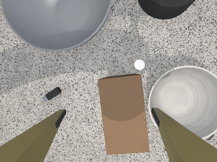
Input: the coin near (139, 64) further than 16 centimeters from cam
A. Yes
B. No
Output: A.
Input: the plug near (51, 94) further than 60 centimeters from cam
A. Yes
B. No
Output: B.
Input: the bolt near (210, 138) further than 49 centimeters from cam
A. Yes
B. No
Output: B.
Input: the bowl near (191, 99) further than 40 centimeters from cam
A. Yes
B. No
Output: B.
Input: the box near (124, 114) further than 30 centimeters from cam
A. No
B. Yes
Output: A.
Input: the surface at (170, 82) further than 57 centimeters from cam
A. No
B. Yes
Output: A.
